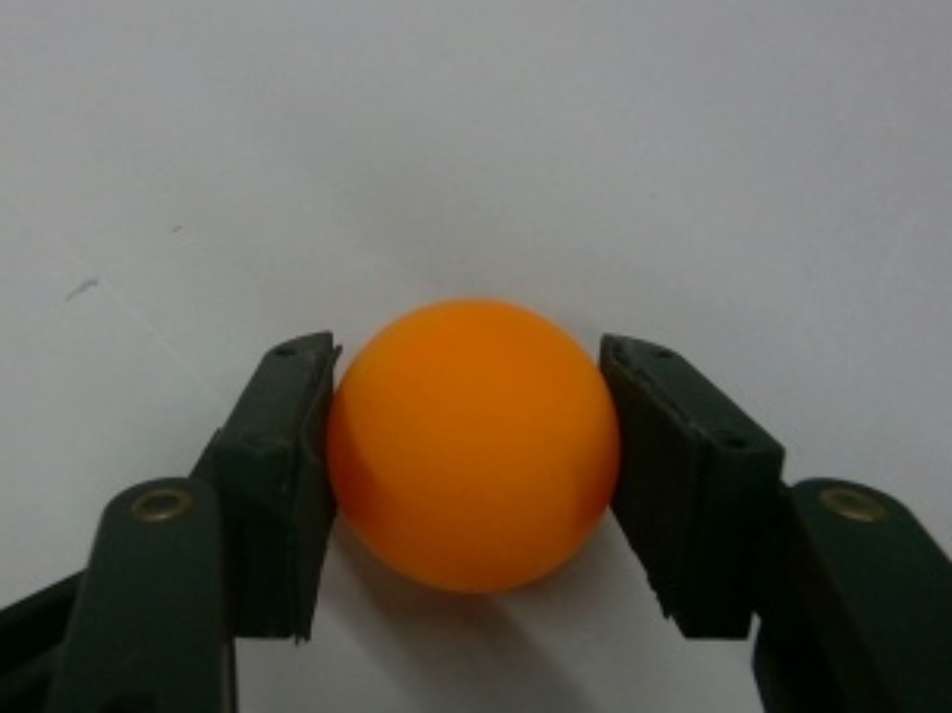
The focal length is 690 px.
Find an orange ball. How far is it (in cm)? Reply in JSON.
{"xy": [472, 431], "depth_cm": 7.0}
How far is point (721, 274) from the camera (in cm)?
13.2
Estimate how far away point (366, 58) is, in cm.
14.2
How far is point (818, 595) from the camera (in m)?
0.06
